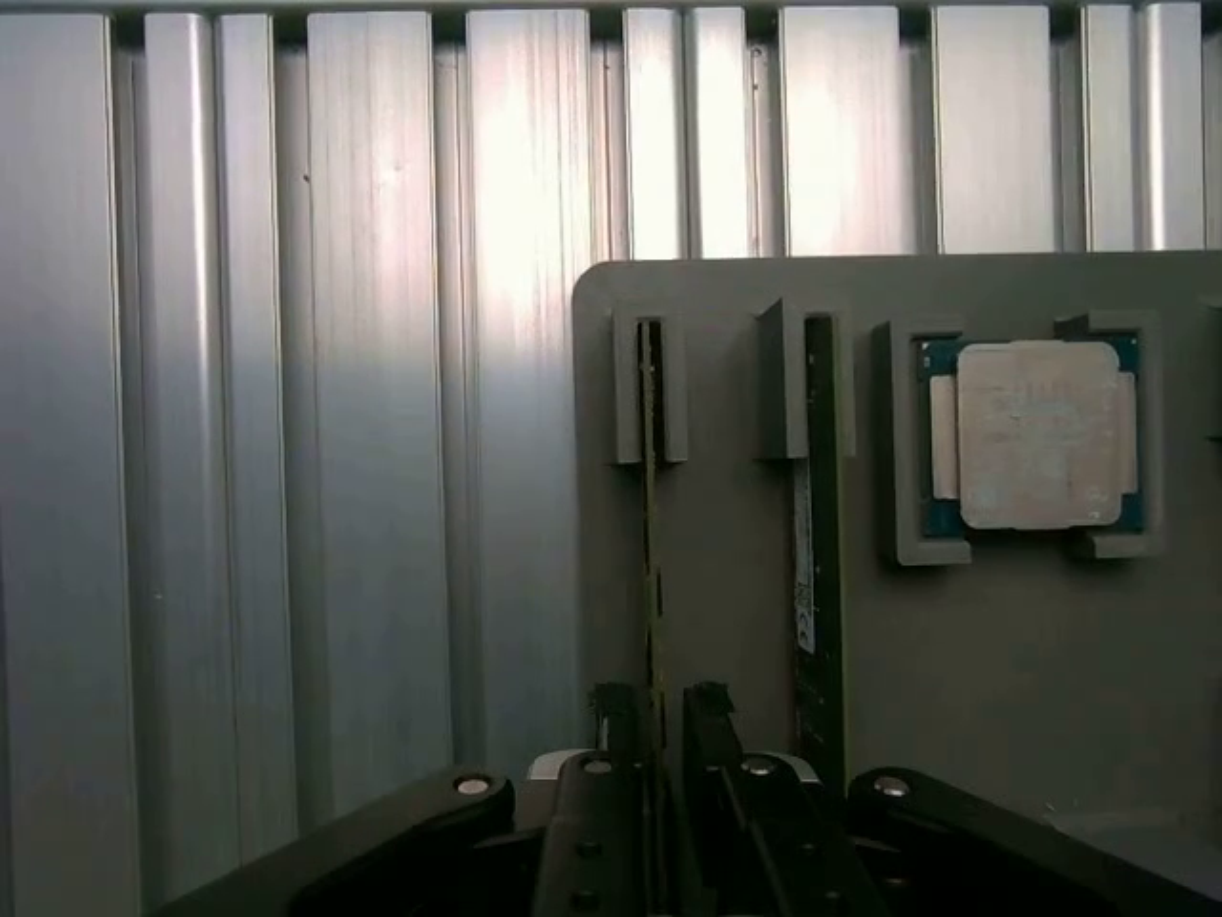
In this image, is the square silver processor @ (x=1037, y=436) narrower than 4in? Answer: yes
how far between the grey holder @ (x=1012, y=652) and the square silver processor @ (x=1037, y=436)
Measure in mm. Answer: 54mm
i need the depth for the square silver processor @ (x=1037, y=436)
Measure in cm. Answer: 17.1cm
